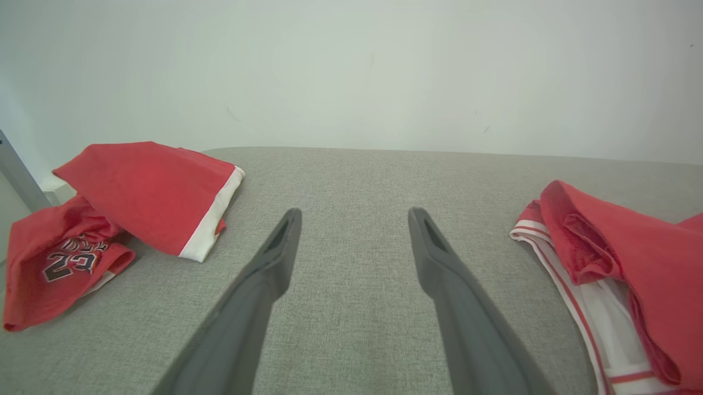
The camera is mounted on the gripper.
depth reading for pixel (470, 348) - 6.2 cm.
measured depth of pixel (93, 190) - 19.8 cm.
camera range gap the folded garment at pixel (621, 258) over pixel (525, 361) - 11.6 cm.
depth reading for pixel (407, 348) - 17.9 cm.
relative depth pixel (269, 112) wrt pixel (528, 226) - 35.3 cm.
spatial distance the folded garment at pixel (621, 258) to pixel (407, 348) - 15.7 cm.
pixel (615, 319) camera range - 17.0 cm.
